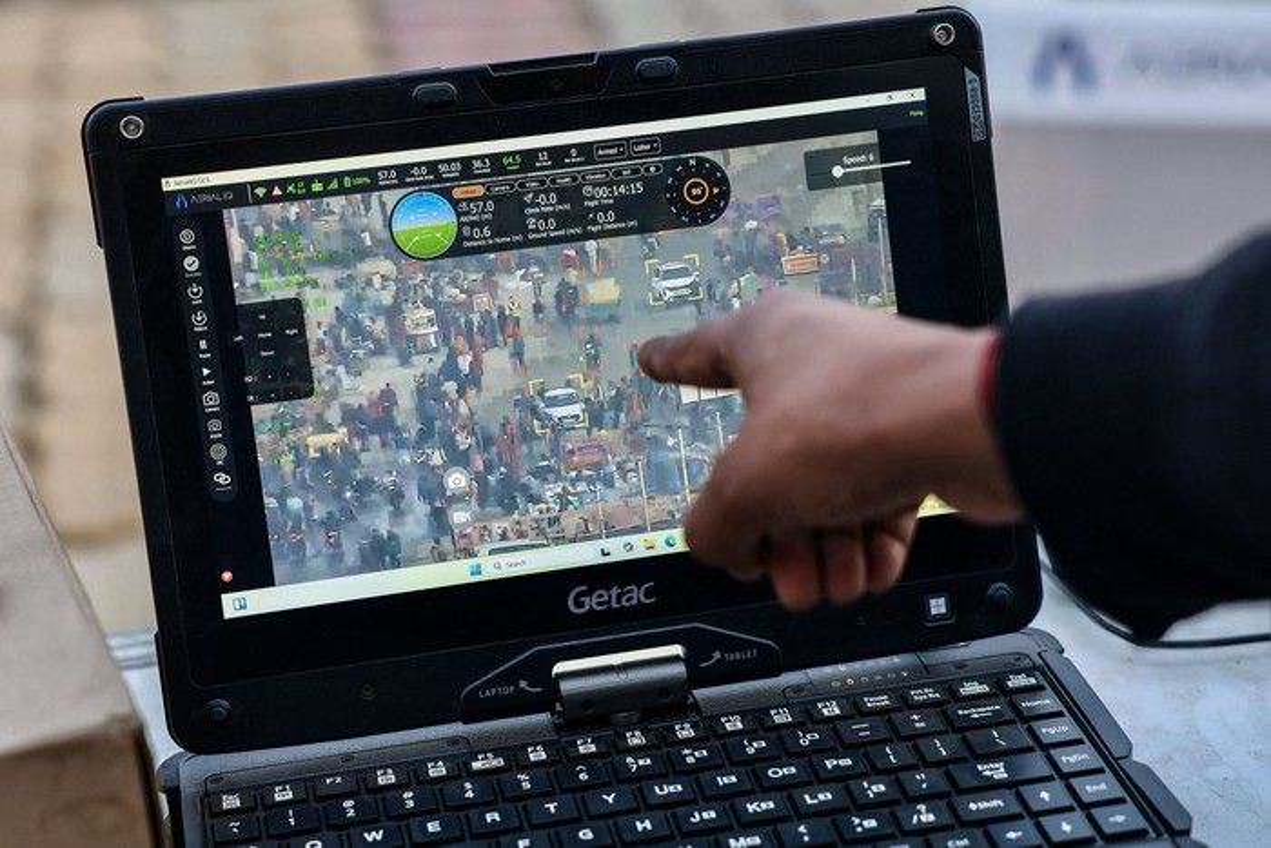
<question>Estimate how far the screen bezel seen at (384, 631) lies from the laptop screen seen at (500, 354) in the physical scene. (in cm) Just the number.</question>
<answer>10.4</answer>
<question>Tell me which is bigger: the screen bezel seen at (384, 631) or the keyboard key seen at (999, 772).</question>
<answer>screen bezel</answer>
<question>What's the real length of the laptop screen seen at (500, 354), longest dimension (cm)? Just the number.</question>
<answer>31.2</answer>
